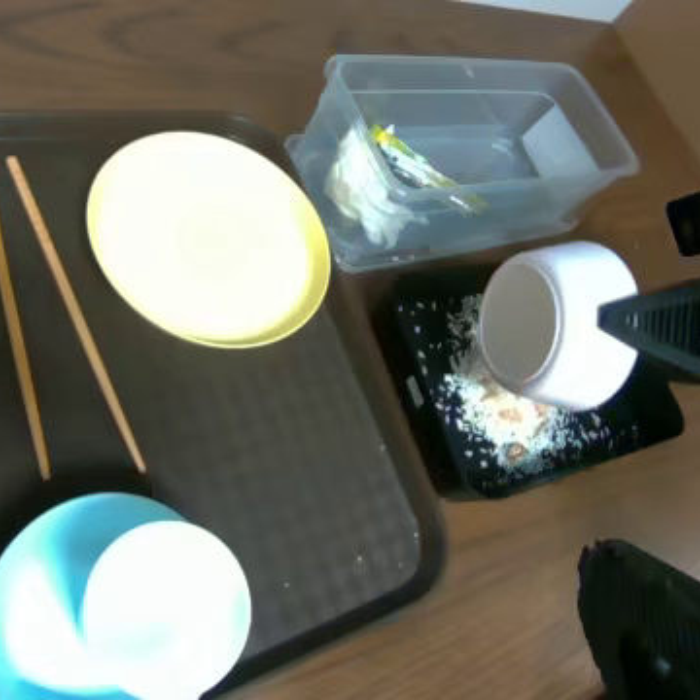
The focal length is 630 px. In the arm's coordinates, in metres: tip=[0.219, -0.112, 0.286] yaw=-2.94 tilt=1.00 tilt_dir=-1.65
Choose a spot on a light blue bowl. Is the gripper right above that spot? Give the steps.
Light blue bowl: at (30, 648)
Spot straight below the gripper: (76, 641)
Offset right in the image ~ -0.014 m
Offset up in the image ~ -0.001 m
Image right, in the arm's axes = (cos(yaw), sin(yaw)) = (cos(-2.94), sin(-2.94)) = (-0.980, -0.200)
Image up, in the arm's axes = (-sin(yaw), cos(yaw)) = (0.200, -0.980)
Move = offset right * image right + offset up * image up = -0.014 * (-0.980, -0.200) + (-0.001) * (0.200, -0.980) = (0.014, 0.004) m
New position = tip + move = (0.219, -0.112) + (0.014, 0.004) = (0.233, -0.108) m
Length of the move = sqrt(0.014**2 + 0.004**2) = 0.015 m
Lined up (within 0.02 m)? 0.015 < 0.02, so yes
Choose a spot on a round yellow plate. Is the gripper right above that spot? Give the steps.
Round yellow plate: at (207, 234)
Spot straight below the gripper: (76, 641)
Offset right in the image ~ 0.062 m
Offset up in the image ~ 0.286 m
Image right, in the arm's axes = (cos(yaw), sin(yaw)) = (cos(-2.94), sin(-2.94)) = (-0.980, -0.200)
Image up, in the arm's axes = (-sin(yaw), cos(yaw)) = (0.200, -0.980)
Move = offset right * image right + offset up * image up = 0.062 * (-0.980, -0.200) + 0.286 * (0.200, -0.980) = (-0.004, -0.293) m
New position = tip + move = (0.219, -0.112) + (-0.004, -0.293) = (0.215, -0.405) m
Length of the move = sqrt((-0.004)**2 + (-0.293)**2) = 0.293 m
Lined up (within 0.02 m)? 0.293 >= 0.02, so no
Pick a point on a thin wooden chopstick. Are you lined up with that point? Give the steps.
Thin wooden chopstick: at (12, 162)
Spot straight below the gripper: (76, 641)
Offset right in the image ~ -0.081 m
Offset up in the image ~ 0.306 m
Image right, in the arm's axes = (cos(yaw), sin(yaw)) = (cos(-2.94), sin(-2.94)) = (-0.980, -0.200)
Image up, in the arm's axes = (-sin(yaw), cos(yaw)) = (0.200, -0.980)
Move = offset right * image right + offset up * image up = -0.081 * (-0.980, -0.200) + 0.306 * (0.200, -0.980) = (0.141, -0.284) m
New position = tip + move = (0.219, -0.112) + (0.141, -0.284) = (0.360, -0.396) m
Length of the move = sqrt(0.141**2 + (-0.284)**2) = 0.317 m
Lined up (within 0.02 m)? 0.317 >= 0.02, so no
